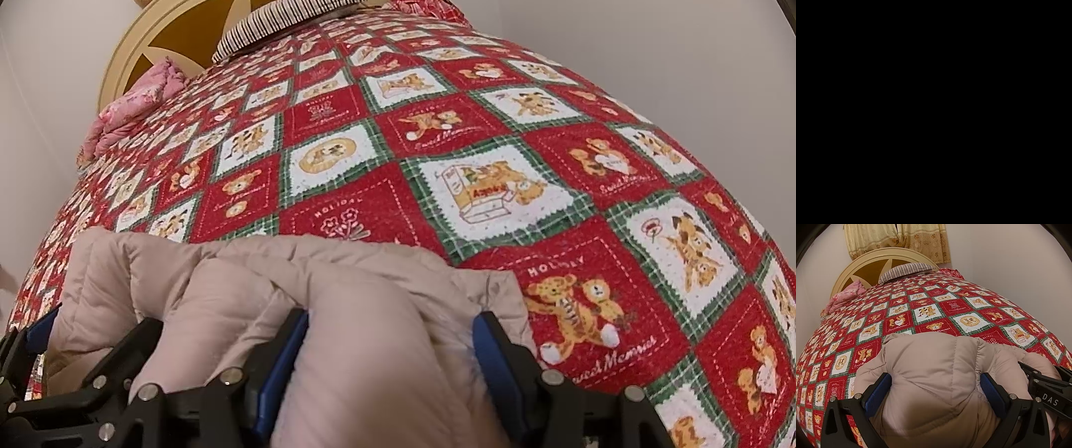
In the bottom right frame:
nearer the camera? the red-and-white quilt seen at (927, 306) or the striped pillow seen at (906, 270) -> The red-and-white quilt.
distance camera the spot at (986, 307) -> 12.0 inches.
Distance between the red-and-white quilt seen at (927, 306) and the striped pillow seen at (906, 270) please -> 36.5 inches.
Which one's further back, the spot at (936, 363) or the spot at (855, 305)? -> The spot at (855, 305).
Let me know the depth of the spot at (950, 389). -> 3.2 inches.
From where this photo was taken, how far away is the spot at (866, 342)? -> 9.7 inches.
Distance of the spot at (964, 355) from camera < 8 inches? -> Yes.
